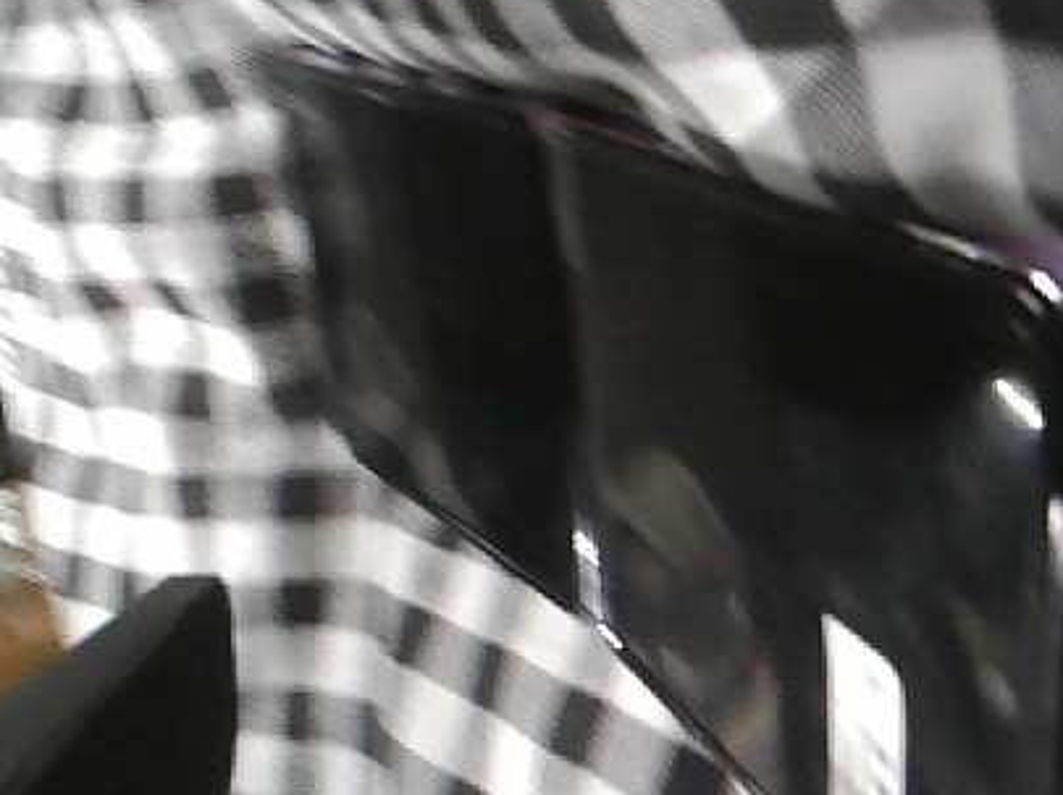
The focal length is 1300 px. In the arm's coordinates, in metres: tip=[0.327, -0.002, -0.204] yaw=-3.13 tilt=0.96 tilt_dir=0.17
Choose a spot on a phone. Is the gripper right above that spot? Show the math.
Phone: pixel (704, 463)
Going straight down, the gripper lands at: (785, 603)
Error right in the image ≈ -0.016 m
Error up in the image ≈ 0.008 m
Image right, in the arm's axes = (cos(yaw), sin(yaw)) = (cos(-3.13), sin(-3.13)) = (-1.000, -0.012)
Image up, in the arm's axes = (-sin(yaw), cos(yaw)) = (0.012, -1.000)
Move = error right · image right + error up · image up = -0.016 · (-1.000, -0.012) + 0.008 · (0.012, -1.000) = (0.016, -0.008) m
New position = tip + move = (0.327, -0.002) + (0.016, -0.008) = (0.343, -0.010) m
Distance to move = √(0.016² + (-0.008)²) = 0.018 m
Lined up (within 0.02 m)? 0.018 < 0.02, so yes
